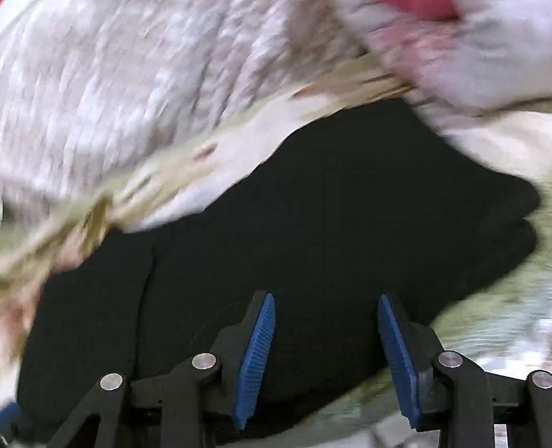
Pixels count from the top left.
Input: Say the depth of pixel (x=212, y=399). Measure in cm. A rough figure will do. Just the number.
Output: 7
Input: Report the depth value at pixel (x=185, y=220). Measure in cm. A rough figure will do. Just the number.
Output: 26
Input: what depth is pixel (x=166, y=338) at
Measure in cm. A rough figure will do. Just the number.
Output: 17
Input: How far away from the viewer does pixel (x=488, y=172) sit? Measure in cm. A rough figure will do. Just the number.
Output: 15
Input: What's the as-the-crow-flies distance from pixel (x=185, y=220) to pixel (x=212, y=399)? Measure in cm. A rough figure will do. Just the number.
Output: 21
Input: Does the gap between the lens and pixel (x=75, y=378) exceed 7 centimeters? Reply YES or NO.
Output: YES
